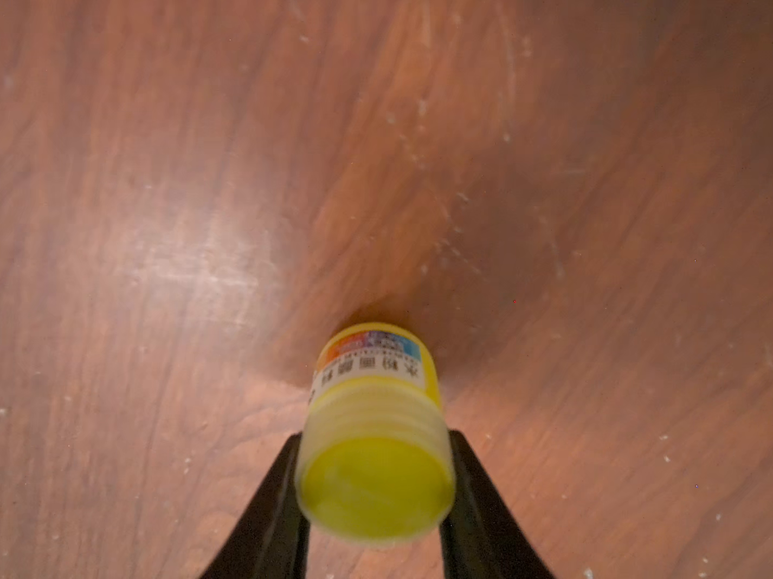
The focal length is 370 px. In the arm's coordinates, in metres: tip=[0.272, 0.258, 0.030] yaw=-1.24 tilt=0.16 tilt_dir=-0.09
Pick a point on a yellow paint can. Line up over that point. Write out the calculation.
Yellow paint can: at (376, 434)
Going straight down, the gripper lands at: (382, 458)
Offset right in the image: about -0.002 m
Offset up in the image: about 0.024 m
Image right, in the arm's axes = (cos(yaw), sin(yaw)) = (cos(-1.24), sin(-1.24)) = (0.325, -0.946)
Image up, in the arm's axes = (-sin(yaw), cos(yaw)) = (0.946, 0.325)
Move = offset right * image right + offset up * image up = -0.002 * (0.325, -0.946) + 0.024 * (0.946, 0.325) = (0.022, 0.010) m
Target = tip + move = (0.272, 0.258) + (0.022, 0.010) = (0.294, 0.268) m
Distance to move = sqrt(0.022^2 + 0.010^2) = 0.024 m
Lined up before the move (within 0.02 m)? 0.024 >= 0.02, so no
